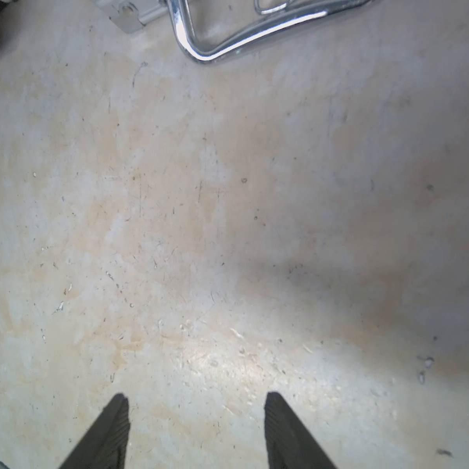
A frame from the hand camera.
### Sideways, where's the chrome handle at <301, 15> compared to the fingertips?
right: 5 cm

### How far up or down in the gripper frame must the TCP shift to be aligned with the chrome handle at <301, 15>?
up: 12 cm

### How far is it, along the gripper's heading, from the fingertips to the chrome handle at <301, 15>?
9 cm

